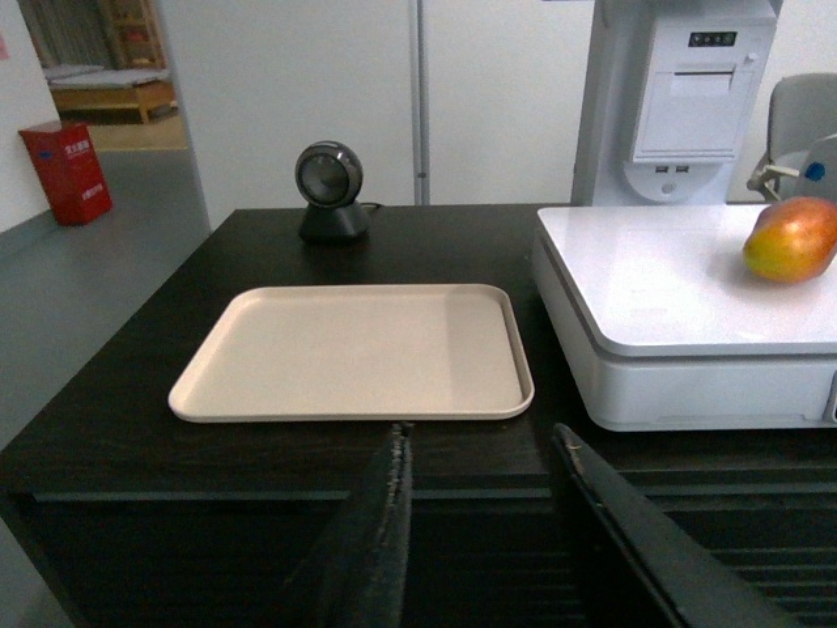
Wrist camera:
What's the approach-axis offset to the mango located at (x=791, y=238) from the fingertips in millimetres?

294 millimeters forward.

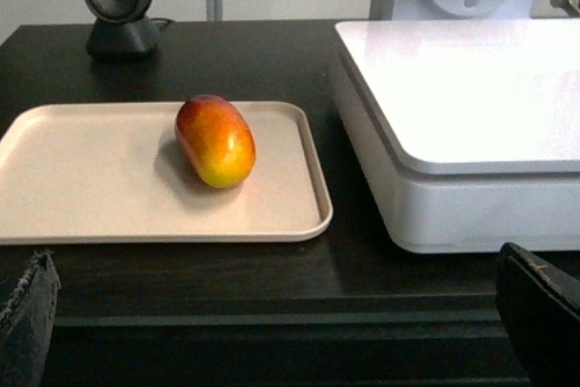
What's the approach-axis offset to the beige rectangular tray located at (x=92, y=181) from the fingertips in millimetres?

330 millimeters forward.

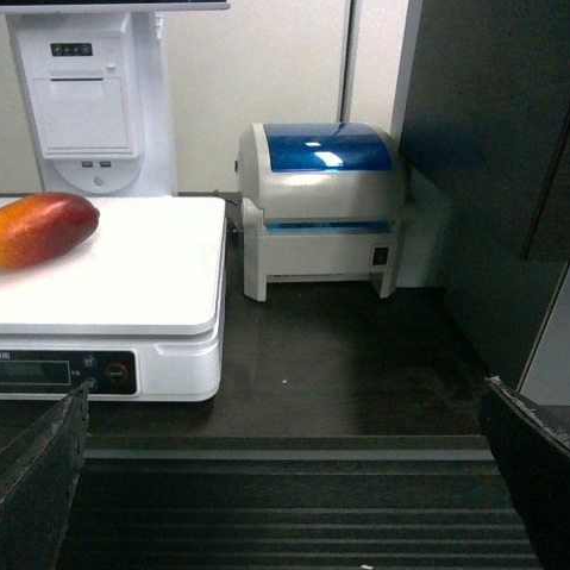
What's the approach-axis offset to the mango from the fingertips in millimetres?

299 millimeters forward.

